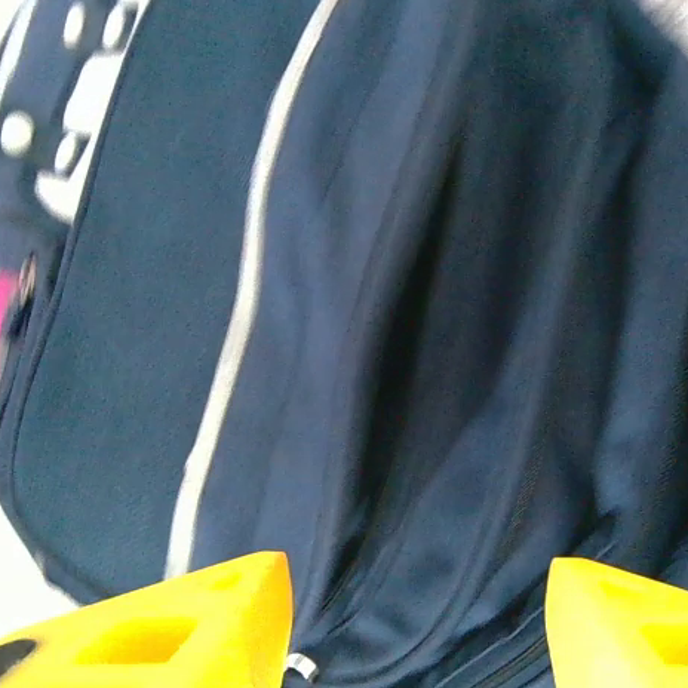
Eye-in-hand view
aim check on the bag at [405, 295], tolerance 1 centimetre
Yes or no?

No

